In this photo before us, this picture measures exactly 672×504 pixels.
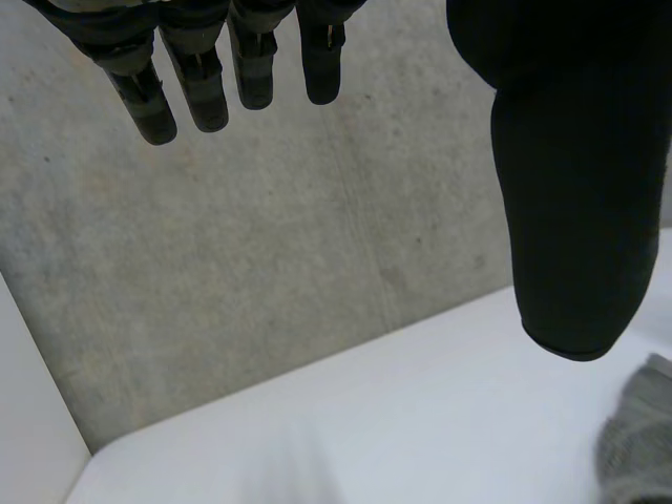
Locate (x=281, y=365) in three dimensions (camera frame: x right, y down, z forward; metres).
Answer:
(-0.100, 0.201, 0.751)

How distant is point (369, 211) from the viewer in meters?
0.745

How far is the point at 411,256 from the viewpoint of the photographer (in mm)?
776

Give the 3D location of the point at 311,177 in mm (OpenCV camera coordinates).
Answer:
(-44, -134, 713)

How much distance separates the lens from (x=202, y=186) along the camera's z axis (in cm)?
67.7

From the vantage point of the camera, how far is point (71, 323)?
2.182 feet

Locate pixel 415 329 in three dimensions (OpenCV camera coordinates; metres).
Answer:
(0.147, 0.138, 0.773)

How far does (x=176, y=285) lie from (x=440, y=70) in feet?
1.949

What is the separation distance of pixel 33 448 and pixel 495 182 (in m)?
0.862

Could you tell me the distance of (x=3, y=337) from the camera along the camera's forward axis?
0.584 metres

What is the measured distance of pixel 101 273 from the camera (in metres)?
0.664

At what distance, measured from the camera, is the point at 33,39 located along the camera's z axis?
597mm

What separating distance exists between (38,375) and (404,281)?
0.622m

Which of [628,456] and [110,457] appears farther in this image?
[110,457]

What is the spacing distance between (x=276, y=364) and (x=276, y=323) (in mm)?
77

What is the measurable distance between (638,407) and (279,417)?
45.8 centimetres

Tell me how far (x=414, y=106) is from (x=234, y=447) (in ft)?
2.065

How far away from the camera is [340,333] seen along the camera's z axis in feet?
2.520

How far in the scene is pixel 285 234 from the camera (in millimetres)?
718

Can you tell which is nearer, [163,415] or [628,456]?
[628,456]

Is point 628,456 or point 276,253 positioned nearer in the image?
point 628,456
